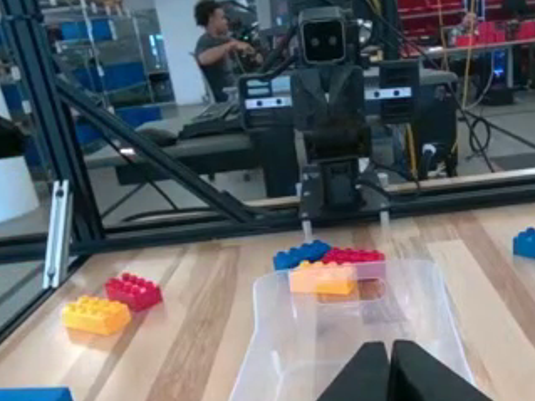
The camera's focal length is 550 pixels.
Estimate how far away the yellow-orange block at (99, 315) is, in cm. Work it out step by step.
True size ≈ 6.8 cm
Edges: (63, 308), (126, 321)
Size in pixels = sqrt((126 - 63)^2 + (321 - 308)^2) = 64 px
Depth = focal length * true size / size in pixels = 550 * 6.8 / 64 = 58.4 cm
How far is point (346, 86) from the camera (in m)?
0.531
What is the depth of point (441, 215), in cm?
74.0
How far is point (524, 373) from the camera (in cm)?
40.0
